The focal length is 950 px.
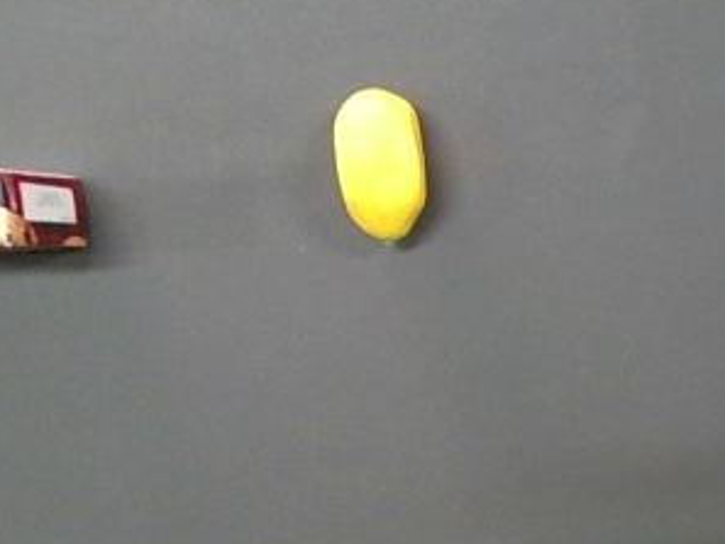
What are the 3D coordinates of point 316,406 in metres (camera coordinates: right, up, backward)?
(-0.027, -0.084, -0.598)

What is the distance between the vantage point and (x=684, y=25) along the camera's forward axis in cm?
53.2

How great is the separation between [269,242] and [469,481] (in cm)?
19.1

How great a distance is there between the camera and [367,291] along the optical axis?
58.2 centimetres

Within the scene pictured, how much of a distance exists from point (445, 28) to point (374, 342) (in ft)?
0.62

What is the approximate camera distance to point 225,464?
0.61 m

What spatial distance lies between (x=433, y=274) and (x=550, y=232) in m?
0.07

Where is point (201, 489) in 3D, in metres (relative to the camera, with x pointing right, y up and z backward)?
(-0.100, -0.139, -0.616)

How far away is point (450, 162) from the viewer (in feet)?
1.85

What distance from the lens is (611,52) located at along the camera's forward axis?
540 millimetres

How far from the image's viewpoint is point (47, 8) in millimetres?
595

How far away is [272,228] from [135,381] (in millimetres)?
131

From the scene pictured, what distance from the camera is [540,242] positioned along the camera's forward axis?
56.0 cm

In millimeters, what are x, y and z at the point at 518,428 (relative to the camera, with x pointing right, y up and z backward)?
(97, -97, -577)

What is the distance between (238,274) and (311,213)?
2.32 inches

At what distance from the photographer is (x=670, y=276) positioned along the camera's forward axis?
1.799 ft

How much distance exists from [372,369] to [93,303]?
0.17 metres

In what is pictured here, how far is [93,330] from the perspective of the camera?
617mm
